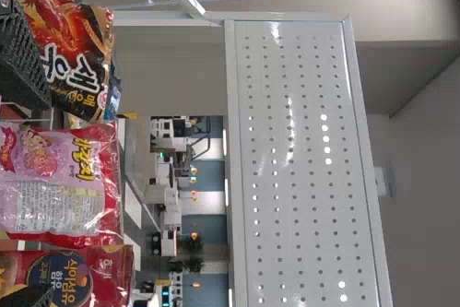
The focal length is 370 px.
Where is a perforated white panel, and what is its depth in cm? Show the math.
Position in the image: (300, 216)
Edge pixels: (230, 223), (379, 215)
Span in pixels = sqrt((379 - 230)^2 + (223 - 215)^2) = 149 px
Physical span: about 19.2 cm
Depth = focal length * physical span / span in pixels = 370 * 19.2 / 149 = 47.7 cm
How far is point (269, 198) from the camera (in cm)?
46.6
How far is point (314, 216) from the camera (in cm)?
46.2
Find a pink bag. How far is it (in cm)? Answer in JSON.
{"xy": [24, 178], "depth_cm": 39.7}
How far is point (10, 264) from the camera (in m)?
0.391
